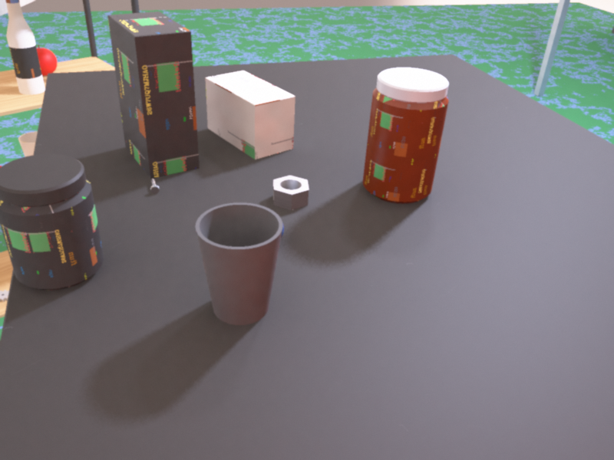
The box located at [156, 91] has a depth from the camera of 24.6 inches.
From the jar located at [49, 221] to the spot at [610, 425] it is 17.6 inches.
Ranking the jar located at [49, 221] and the spot at [224, 133] by depth, the farther comes out as the spot at [224, 133].
Of the spot at [610, 425] and the spot at [74, 168], the more distant from the viewpoint is the spot at [74, 168].
Along the camera's viewing axis, the cup located at [239, 267] is 16.9 inches out.
The distance of the box located at [156, 91] from the cup located at [239, 267] is about 11.4 inches.
